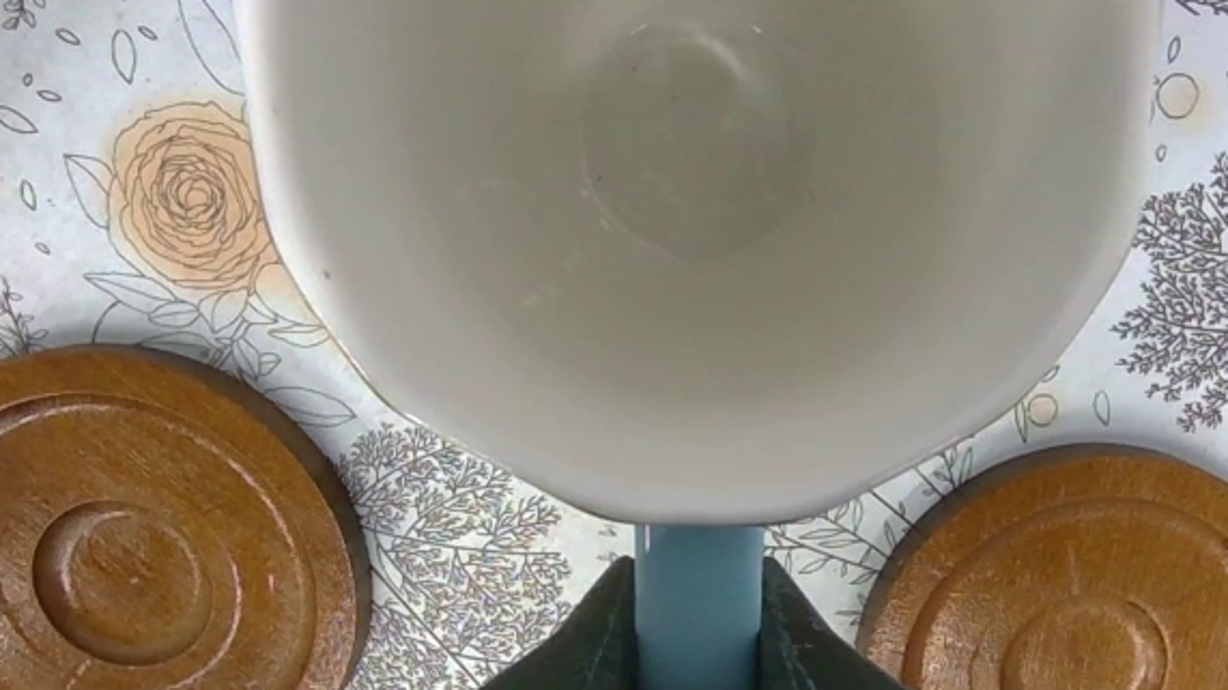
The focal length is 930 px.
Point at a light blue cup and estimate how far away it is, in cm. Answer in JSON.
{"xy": [702, 188], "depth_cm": 9.4}
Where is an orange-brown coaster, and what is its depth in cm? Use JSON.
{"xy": [119, 568], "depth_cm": 21.4}
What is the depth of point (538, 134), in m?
0.090
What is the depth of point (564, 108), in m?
0.090
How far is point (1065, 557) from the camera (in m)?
0.216
